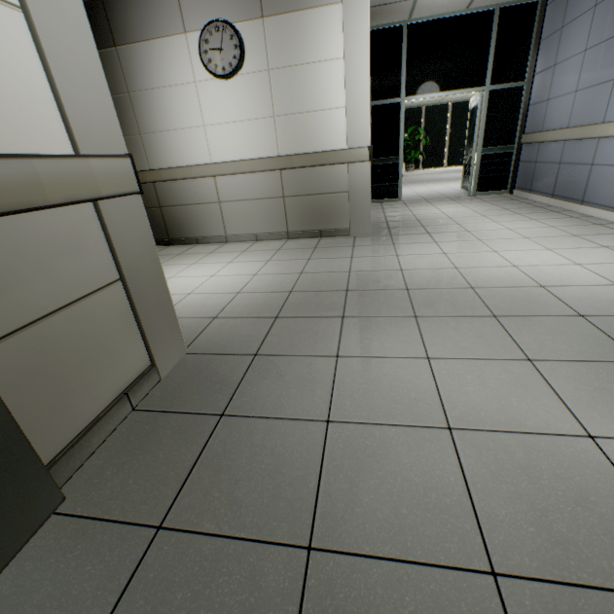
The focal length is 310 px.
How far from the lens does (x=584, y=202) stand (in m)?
4.49

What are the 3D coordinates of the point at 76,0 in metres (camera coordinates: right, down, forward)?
(-0.94, -1.25, 1.27)

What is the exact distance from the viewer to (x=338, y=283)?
2871mm

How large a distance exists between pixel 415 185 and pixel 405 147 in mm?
9173

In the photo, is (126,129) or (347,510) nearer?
(347,510)

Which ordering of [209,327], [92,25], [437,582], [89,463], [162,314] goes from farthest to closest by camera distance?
[92,25], [209,327], [162,314], [89,463], [437,582]

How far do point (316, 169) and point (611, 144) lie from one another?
378 centimetres

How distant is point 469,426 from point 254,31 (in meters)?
4.69

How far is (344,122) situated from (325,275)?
225cm

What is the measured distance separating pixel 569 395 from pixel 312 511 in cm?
123

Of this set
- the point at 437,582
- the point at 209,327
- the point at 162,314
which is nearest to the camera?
the point at 437,582

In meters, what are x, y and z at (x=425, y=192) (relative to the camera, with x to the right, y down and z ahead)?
(3.24, -3.13, 8.47)

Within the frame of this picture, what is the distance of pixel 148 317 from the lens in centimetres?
166

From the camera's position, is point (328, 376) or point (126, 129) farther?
point (126, 129)

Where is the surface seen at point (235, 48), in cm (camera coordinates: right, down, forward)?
(-86, -314, 378)

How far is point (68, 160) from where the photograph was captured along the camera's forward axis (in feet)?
3.95

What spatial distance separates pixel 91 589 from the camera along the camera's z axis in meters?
0.88

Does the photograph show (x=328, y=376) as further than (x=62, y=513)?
Yes

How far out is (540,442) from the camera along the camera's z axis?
46.3 inches

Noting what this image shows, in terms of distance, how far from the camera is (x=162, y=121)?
4.34 metres

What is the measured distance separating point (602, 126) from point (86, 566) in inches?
248

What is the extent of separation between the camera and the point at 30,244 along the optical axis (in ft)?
3.64

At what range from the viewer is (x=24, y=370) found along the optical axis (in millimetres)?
1087
